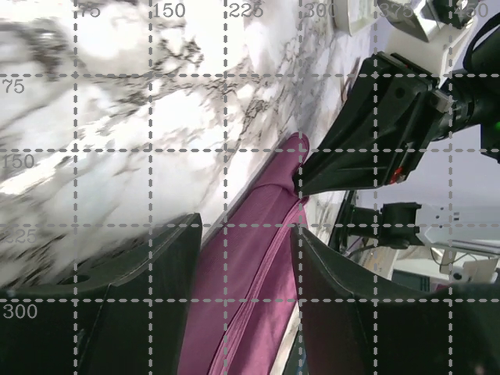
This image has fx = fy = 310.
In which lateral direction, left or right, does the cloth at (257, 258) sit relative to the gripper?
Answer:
right
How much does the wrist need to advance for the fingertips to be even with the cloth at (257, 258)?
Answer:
19 mm
